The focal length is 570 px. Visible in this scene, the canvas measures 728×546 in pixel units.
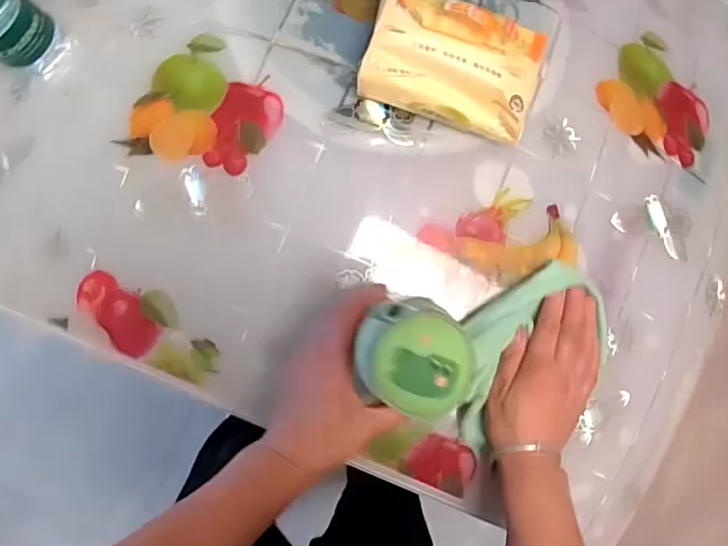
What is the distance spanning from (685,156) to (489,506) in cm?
38.9

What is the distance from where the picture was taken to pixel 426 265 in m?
0.471

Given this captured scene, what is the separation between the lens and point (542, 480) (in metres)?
0.400

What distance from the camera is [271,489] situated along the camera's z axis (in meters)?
0.337

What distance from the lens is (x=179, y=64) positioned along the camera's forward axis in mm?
458

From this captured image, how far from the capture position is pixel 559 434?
1.419 ft

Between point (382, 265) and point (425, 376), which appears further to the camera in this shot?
point (382, 265)

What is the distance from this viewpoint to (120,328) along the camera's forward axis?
452 mm

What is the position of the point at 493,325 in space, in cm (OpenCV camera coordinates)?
(10.7, 4.0, 46.3)

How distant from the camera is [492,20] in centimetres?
40.8

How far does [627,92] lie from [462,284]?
0.257 m

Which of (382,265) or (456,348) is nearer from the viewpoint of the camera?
(456,348)

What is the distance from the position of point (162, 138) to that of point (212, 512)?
31.0 cm

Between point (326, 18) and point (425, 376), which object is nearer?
point (425, 376)

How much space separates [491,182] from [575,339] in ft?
0.486

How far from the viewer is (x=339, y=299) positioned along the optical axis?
464 millimetres

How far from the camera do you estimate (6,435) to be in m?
1.160

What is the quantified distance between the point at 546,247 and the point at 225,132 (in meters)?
0.287

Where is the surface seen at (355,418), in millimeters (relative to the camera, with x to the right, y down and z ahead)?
(-5, 100, 385)

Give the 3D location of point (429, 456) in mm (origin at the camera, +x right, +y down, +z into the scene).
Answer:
(58, 155, 469)

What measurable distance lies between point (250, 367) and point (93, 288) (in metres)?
0.154
